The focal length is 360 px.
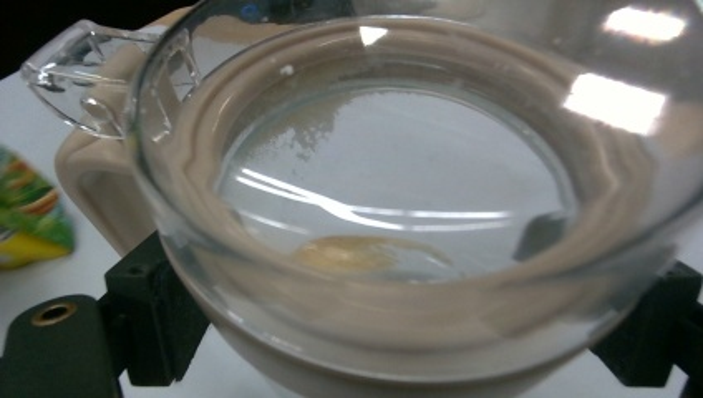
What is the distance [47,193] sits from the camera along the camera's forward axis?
0.23m

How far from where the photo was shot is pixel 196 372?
0.17 metres

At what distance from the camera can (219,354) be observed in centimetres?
17.6

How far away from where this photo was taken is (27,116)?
0.35 meters

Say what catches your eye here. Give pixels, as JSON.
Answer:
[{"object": "clear glass-lidded beige pot", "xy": [390, 216]}]

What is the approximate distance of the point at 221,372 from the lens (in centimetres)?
17.0

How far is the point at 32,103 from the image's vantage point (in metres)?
0.36

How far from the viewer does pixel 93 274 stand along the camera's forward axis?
0.713ft
